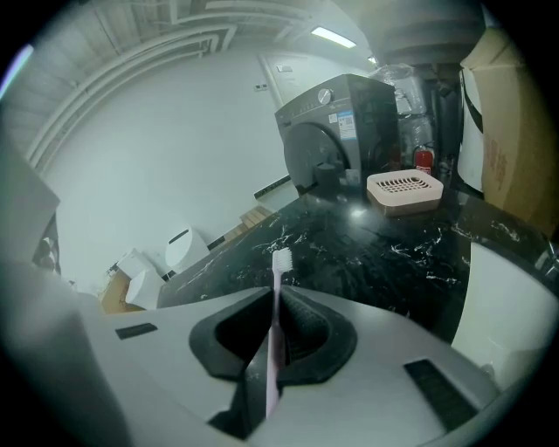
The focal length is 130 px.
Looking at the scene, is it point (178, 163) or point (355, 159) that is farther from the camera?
point (178, 163)

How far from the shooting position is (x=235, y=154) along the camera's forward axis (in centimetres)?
158.3

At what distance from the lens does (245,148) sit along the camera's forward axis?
162.0 centimetres

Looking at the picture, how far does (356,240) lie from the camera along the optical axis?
14.2 cm

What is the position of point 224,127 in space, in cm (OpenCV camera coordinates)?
(-65.9, -116.0, 139.5)

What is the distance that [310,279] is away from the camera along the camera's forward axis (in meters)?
0.125

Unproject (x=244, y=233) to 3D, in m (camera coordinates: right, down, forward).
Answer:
(-0.057, 0.024, 0.229)

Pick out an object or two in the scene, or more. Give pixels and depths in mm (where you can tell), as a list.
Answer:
- black marbled counter [367, 249]: 127 mm
- cardboard box [514, 131]
- red fire extinguisher [424, 159]
- toothbrush [280, 261]
- white basin [511, 288]
- dark washing machine [336, 131]: 452 mm

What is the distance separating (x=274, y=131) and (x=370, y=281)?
6.935 ft

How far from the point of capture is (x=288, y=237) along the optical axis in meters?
0.184

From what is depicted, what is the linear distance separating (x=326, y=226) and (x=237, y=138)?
1815 millimetres

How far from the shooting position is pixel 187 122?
1155 mm

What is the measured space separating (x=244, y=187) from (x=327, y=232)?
5.816ft

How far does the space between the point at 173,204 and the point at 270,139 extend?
1.580 metres

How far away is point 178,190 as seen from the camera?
4.478 ft

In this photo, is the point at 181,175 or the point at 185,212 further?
the point at 185,212

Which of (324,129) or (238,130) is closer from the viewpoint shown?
(324,129)

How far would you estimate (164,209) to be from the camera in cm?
133.2
